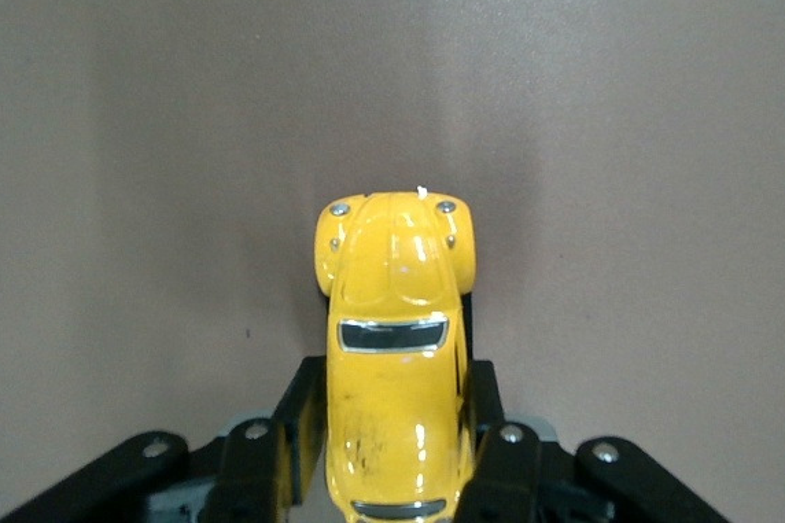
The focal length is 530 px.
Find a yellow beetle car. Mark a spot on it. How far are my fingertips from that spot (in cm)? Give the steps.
Where the fingertips would meet: at (400, 389), depth ≈ 16.4 cm
Yellow beetle car: at (394, 254), depth ≈ 14.2 cm
Forward = object depth − fingertip depth = 14.2 − 16.4 = -2.2 cm
Right of the fingertips ≈ 0.0 cm
Down from the fingertips ≈ -4.4 cm
Straight-line distance = √(forward² + right² + down²) = √((-2.2)² + 0.0² + (-4.4)²) = 4.9 cm
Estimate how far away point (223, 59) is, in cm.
16.6
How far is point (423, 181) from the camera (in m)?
0.169
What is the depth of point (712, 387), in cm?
17.3
